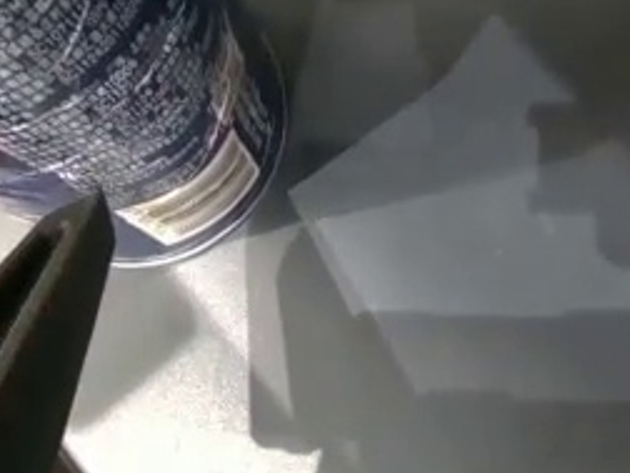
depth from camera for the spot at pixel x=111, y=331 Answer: Maybe 7.9 inches.
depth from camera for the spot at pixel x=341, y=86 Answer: Maybe 8.2 inches.
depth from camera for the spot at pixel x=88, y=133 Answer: Maybe 4.8 inches.
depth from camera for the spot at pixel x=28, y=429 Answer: Maybe 3.7 inches.
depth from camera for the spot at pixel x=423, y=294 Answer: Maybe 7.7 inches.
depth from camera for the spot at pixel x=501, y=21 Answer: Maybe 8.1 inches.
